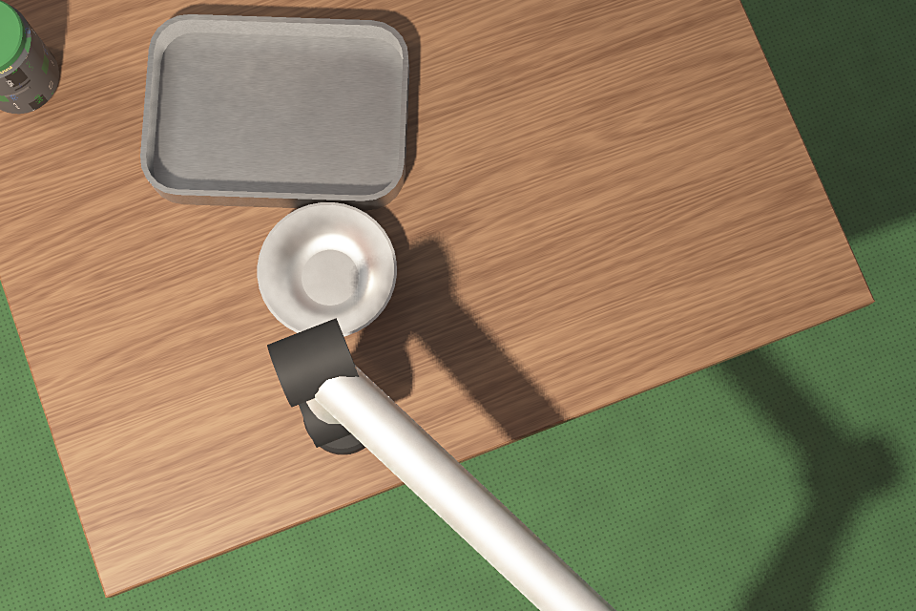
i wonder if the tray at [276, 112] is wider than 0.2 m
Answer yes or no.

yes

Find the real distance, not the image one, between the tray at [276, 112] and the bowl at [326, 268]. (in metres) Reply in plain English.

Around 0.19 m, point to point.

